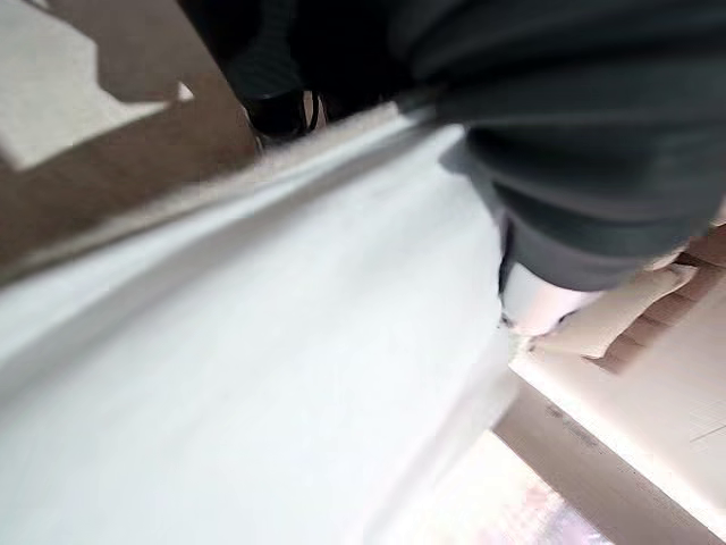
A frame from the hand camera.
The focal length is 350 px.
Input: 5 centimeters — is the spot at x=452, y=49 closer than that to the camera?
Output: No
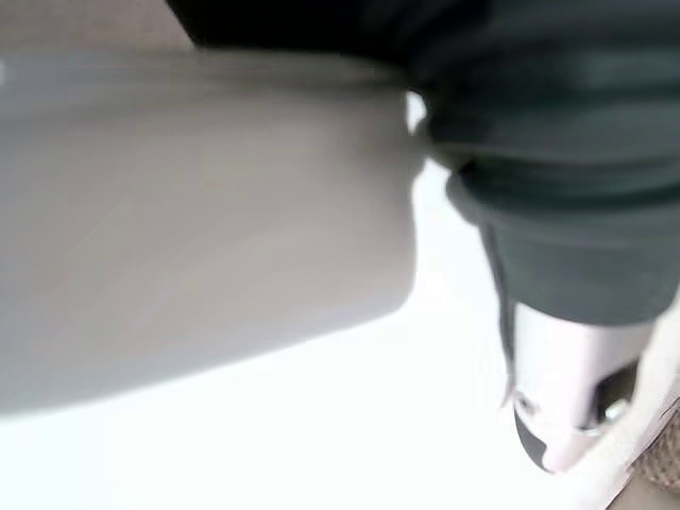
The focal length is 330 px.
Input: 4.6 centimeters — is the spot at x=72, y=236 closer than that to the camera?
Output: No
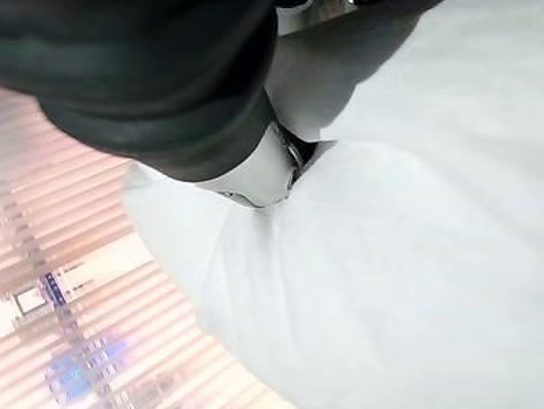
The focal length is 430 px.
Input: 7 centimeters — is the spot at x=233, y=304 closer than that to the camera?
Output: No
